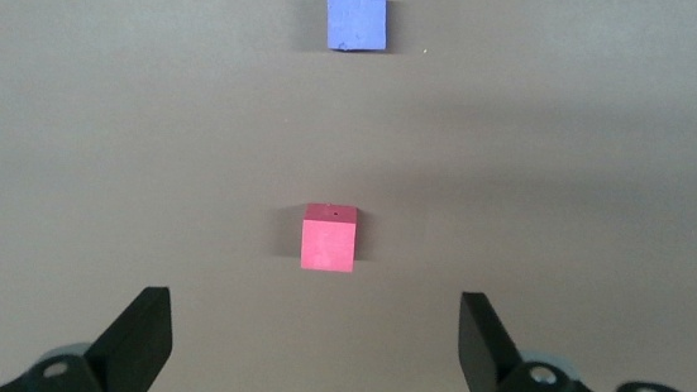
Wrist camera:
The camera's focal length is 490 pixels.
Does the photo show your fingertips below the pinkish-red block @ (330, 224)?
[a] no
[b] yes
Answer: b
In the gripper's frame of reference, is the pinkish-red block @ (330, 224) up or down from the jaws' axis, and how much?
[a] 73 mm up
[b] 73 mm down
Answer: b
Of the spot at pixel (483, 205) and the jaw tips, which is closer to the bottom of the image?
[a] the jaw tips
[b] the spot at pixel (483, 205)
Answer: a
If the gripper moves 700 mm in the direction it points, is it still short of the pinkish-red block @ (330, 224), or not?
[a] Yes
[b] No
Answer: b
